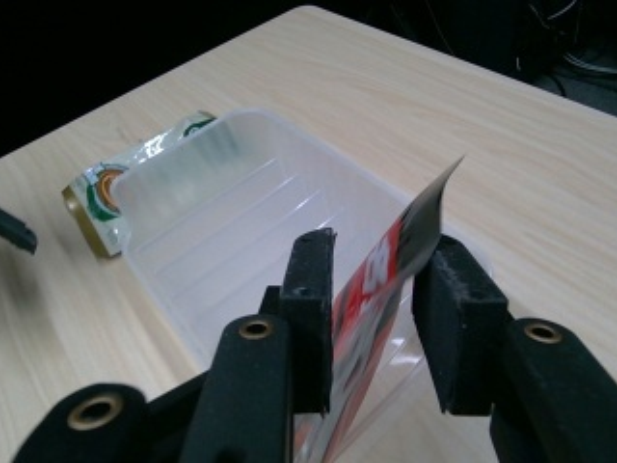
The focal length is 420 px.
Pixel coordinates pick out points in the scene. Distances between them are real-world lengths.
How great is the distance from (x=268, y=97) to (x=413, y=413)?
0.381m

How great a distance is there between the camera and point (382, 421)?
25.3cm

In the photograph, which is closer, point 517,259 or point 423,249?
point 423,249

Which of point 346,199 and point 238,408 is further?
point 346,199

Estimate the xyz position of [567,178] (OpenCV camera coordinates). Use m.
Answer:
(0.224, -0.046, 0.347)

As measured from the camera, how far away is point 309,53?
1.803ft

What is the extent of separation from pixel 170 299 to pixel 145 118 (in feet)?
0.902

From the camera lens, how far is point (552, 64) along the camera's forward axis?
1.500 m

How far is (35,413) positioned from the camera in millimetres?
296

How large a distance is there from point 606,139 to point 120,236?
0.450m

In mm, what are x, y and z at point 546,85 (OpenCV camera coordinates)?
(863, -528, 1462)

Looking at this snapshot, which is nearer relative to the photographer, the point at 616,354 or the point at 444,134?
the point at 616,354

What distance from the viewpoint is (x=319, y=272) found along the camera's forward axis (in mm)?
80

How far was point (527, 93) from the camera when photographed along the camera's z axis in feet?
1.402

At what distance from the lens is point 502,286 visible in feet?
0.967

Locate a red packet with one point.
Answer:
(378, 290)

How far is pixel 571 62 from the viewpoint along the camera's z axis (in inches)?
58.18

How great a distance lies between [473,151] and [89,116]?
0.455 meters
